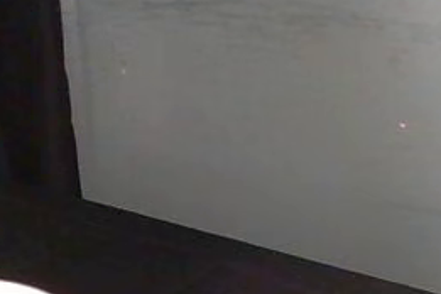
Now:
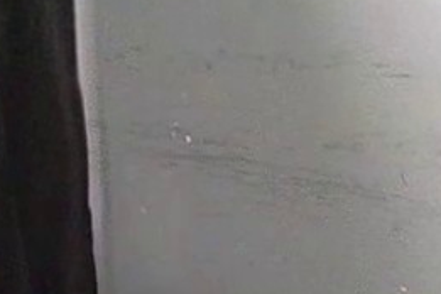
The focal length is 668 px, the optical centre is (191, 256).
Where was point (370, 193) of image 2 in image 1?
[367, 22]
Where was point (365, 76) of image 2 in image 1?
out of view
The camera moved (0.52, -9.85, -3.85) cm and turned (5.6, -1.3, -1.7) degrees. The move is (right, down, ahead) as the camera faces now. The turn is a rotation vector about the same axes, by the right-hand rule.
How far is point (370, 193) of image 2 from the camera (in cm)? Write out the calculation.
In image 1: (367, 22)
Lens distortion: small
Corrected for the turn = (367, 22) rotated by (-5.6, 1.3, 1.7) degrees = (384, 97)
Disparity in y = 97 - 193 = -96 px
Pixels from centre = 97 - 256 = -159 px
Depth = (focal length * move down - pixels from centre * move ahead) / disparity = (668 * (-9.85) - (-159) * (-3.85)) / (-96) = (-6579.8 - 612.15) / (-96) = -7191.95 / (-96) = 74.9 cm
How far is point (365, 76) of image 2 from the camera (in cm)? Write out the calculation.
In image 1: out of view, so can't triangulate
Estimated depth ~ 71.4 cm
